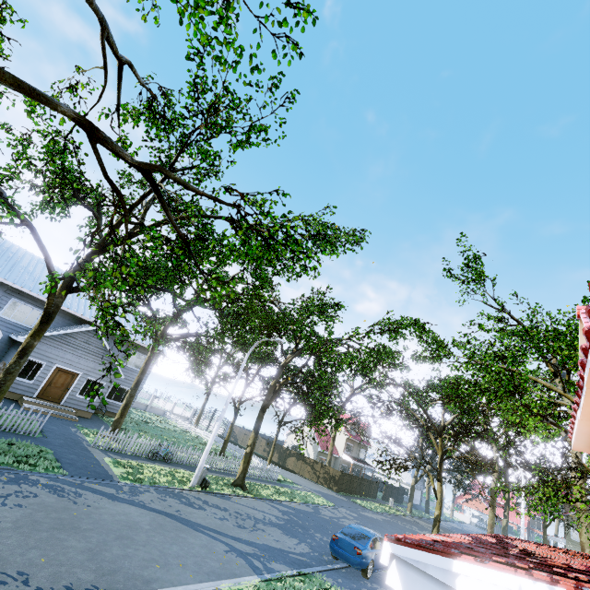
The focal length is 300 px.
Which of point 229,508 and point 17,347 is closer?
point 229,508

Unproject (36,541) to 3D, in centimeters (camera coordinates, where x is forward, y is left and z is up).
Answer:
(701, 614, -586)

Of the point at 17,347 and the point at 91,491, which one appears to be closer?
the point at 91,491

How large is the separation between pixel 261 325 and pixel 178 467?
9897 millimetres

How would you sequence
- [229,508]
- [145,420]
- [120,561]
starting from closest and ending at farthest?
[120,561]
[229,508]
[145,420]

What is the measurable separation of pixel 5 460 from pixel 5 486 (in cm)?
200

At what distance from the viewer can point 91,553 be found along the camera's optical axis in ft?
24.1

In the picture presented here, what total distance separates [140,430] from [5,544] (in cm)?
1934

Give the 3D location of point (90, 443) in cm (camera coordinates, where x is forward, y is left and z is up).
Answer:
(1578, 1092, -796)

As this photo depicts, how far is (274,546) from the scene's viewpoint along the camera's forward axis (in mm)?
12070

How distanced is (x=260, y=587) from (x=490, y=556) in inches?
350

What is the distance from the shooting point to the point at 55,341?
775 inches

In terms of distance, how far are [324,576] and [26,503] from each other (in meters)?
9.88

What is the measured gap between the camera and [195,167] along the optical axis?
33.8ft

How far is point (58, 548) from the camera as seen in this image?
7.08 m

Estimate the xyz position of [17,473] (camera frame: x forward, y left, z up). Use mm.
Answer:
(10000, 9391, -6047)

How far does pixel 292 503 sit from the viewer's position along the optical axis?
67.5ft

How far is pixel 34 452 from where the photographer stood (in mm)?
11641

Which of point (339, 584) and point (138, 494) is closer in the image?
point (339, 584)

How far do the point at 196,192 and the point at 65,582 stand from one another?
8.58 metres

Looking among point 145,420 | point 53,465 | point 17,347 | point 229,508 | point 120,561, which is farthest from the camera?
point 145,420

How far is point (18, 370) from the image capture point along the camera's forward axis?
11289 mm

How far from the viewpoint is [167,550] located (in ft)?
28.7
